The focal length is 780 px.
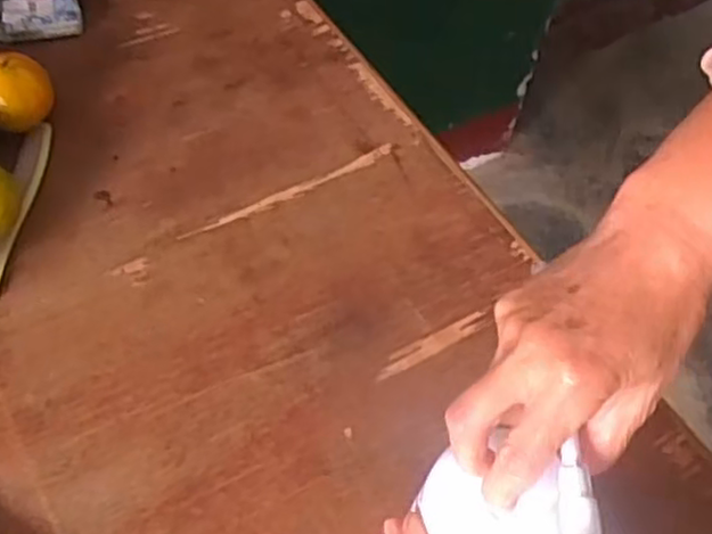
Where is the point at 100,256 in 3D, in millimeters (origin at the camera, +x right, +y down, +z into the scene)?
(-190, -8, 574)

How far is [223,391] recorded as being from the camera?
521mm

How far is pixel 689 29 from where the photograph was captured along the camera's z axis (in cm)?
197.3

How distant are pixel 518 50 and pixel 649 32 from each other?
2.510ft

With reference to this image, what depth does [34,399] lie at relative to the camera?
0.51 m

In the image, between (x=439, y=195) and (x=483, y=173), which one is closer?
(x=439, y=195)

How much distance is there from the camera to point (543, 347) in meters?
0.30

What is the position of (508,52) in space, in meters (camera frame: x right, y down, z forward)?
(0.263, -0.370, 1.355)

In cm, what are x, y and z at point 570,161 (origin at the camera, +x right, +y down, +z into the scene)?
(44.1, -21.8, 161.8)

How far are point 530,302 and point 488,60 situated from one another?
3.633ft

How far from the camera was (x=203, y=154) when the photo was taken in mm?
637

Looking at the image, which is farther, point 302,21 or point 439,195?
point 302,21

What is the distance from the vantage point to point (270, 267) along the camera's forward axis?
580mm

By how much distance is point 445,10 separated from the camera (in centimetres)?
122.9

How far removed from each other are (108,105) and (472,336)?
364 mm

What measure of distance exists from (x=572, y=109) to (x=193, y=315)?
4.366 feet

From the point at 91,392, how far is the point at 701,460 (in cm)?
40.5

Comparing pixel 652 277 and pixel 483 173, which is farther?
pixel 483 173

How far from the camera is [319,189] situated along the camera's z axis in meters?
0.63

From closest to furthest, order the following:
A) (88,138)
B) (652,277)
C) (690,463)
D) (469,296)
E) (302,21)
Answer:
(652,277), (690,463), (469,296), (88,138), (302,21)

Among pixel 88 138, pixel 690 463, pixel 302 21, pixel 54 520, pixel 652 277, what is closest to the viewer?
pixel 652 277

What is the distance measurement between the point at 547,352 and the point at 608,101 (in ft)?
5.26

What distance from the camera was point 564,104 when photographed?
66.46 inches
